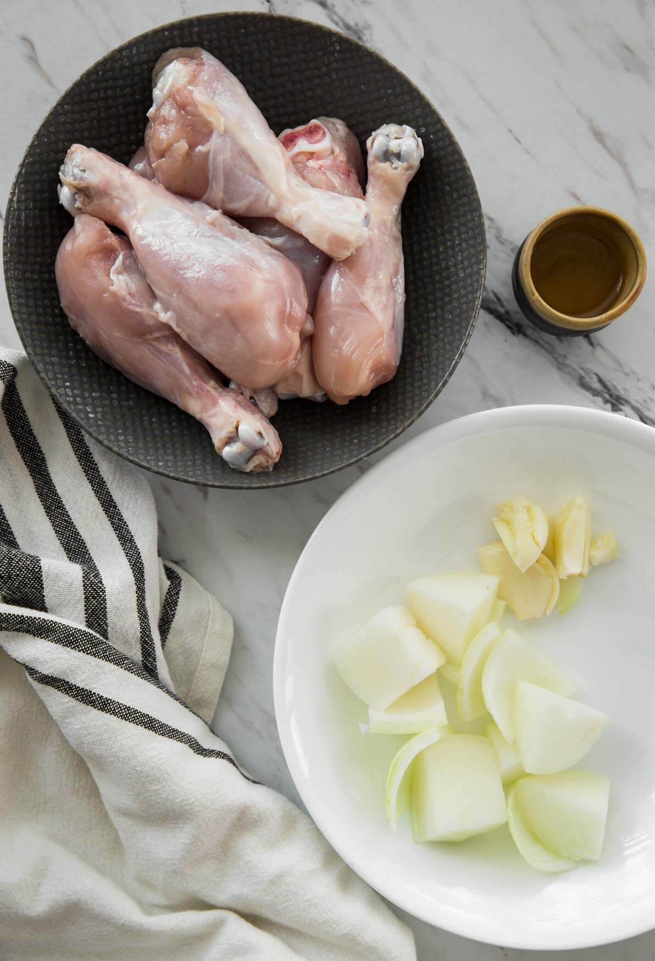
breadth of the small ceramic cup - 2.3 inches
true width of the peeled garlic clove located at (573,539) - 0.6 inches
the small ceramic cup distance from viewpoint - 19.1 inches
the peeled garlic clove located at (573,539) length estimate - 1.4 inches
